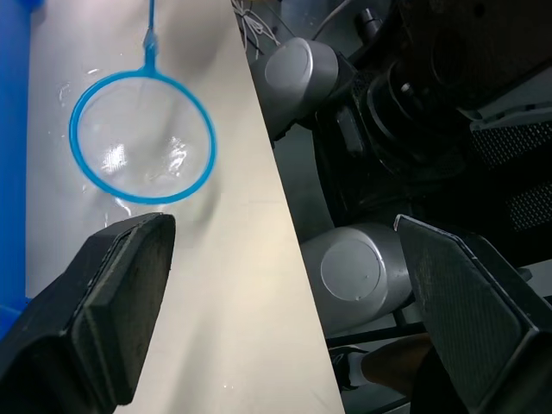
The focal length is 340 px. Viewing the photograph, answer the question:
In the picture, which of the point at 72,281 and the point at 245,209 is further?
the point at 245,209

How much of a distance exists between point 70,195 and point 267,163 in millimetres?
130

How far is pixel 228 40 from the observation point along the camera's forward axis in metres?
0.291

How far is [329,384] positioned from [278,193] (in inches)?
5.04

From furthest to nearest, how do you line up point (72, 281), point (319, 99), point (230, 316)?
point (319, 99) → point (230, 316) → point (72, 281)

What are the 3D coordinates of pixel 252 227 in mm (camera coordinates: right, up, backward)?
(-15, -13, -229)

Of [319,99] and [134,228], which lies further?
[319,99]

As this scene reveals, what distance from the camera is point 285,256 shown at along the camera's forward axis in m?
0.228

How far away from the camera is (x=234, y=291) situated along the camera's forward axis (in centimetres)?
21.0

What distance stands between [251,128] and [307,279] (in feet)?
0.396

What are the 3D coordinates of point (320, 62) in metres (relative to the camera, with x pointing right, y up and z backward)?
(0.056, 0.173, -0.401)

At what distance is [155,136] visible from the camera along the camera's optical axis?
22.9 centimetres

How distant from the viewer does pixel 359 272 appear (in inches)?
13.00

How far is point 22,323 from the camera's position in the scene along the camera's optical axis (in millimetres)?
55

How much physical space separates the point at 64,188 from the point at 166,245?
0.142m

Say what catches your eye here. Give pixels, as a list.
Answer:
- hoop (142, 135)

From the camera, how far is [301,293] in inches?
8.74

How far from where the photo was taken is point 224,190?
23.3cm
